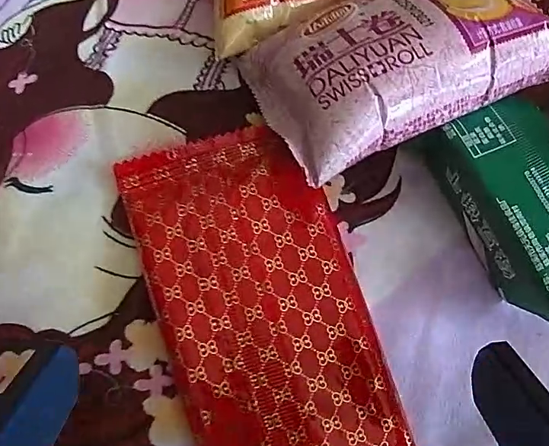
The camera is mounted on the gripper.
> Point to a green pack.
<526, 199>
> Find a pink Swiss roll. Give the pixel, then the depth in centimeters.
<397, 70>, 11.5 cm
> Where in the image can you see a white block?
not in the image
> Depth to the red wafer pack @ <267, 321>, please. Report lengths in centimeters. Digits only.
12.4
> What's the depth of the surface at <105, 55> in this frame in centimeters? Digits only.
15.8
